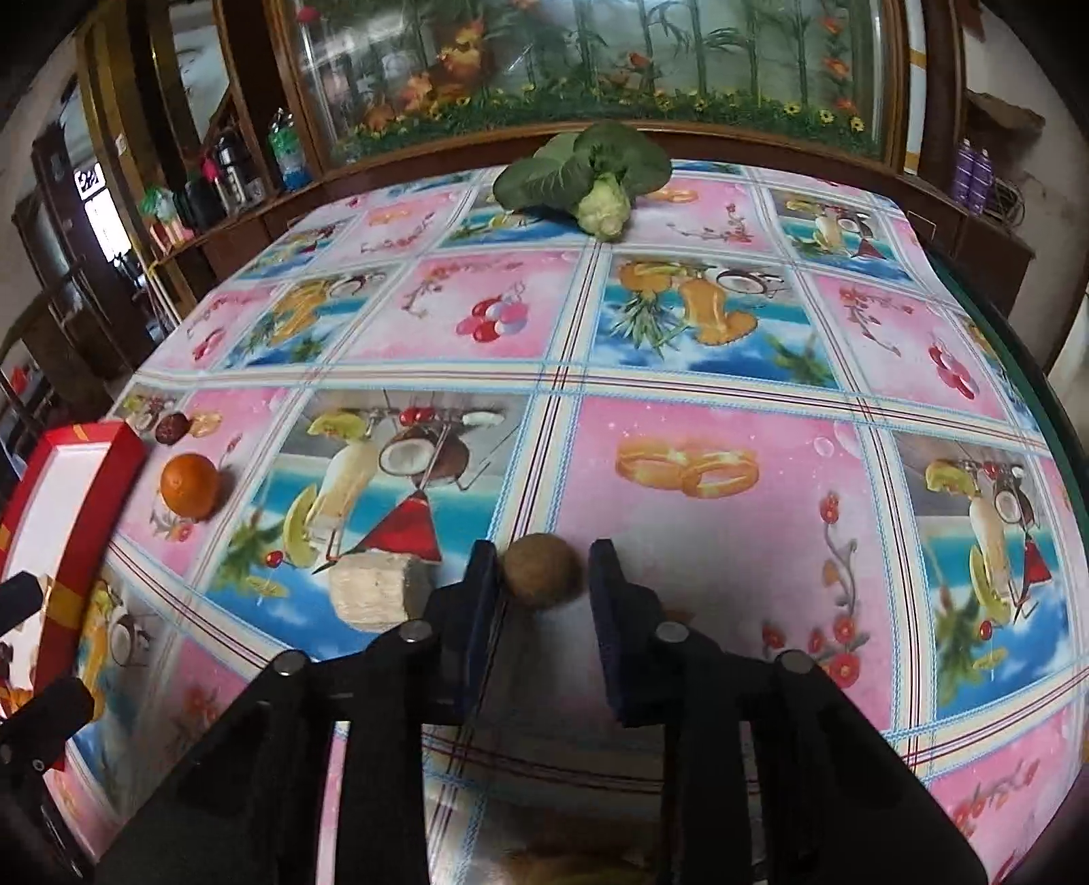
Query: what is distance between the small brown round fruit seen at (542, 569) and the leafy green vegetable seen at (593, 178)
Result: 27.6 cm
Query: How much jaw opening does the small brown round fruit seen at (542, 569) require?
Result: 2.3 cm
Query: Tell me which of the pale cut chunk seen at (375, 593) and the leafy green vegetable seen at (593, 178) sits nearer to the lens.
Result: the pale cut chunk
